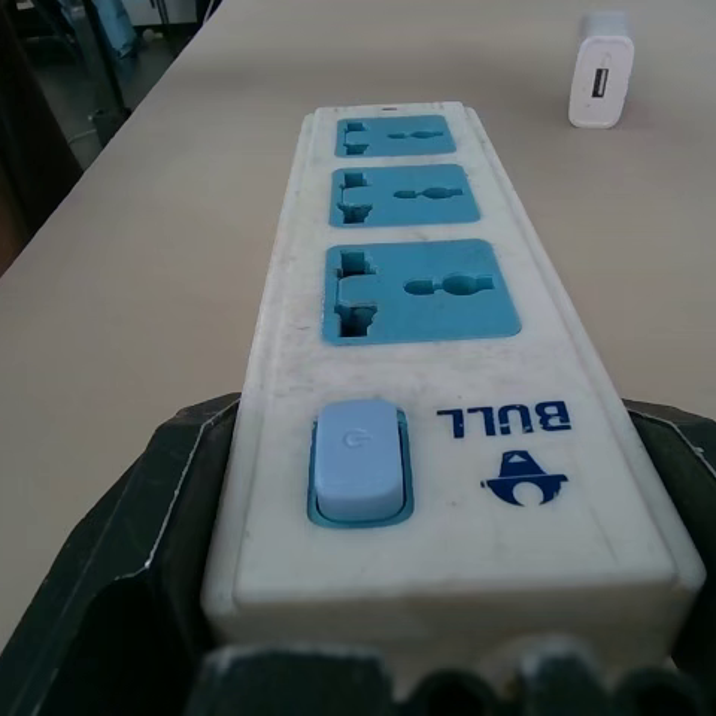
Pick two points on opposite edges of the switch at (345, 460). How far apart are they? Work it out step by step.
Real size ≈ 1.0 cm
Opposite edges: (315, 460), (402, 460)
Size in pixels = 402 − 315 = 87 px
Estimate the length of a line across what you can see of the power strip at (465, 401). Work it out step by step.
Real size ≈ 5.8 cm
Opposite edges: (249, 358), (637, 437)
Size in pixels = √((637 − 249)² + (437 − 358)²) = 396 px
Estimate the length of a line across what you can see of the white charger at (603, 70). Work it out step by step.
Real size ≈ 2.4 cm
Opposite edges: (576, 66), (630, 74)
Size in pixels = √((630 − 576)² + (74 − 66)²) = 55 px
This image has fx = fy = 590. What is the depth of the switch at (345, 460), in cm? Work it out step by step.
Depth = focal length × real size ÷ size in pixels = 590 × 1.0 ÷ 87 = 6.8 cm
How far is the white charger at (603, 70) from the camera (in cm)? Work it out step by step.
Depth = focal length × real size ÷ size in pixels = 590 × 2.4 ÷ 55 = 25.7 cm
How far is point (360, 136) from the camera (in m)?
0.170
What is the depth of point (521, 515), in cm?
6.9
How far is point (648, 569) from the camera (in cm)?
6.3
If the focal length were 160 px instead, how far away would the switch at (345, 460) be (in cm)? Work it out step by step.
Depth = focal length × real size ÷ size in pixels = 160 × 1.0 ÷ 87 = 1.8 cm
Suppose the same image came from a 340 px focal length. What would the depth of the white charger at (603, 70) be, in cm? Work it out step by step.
Depth = focal length × real size ÷ size in pixels = 340 × 2.4 ÷ 55 = 14.8 cm
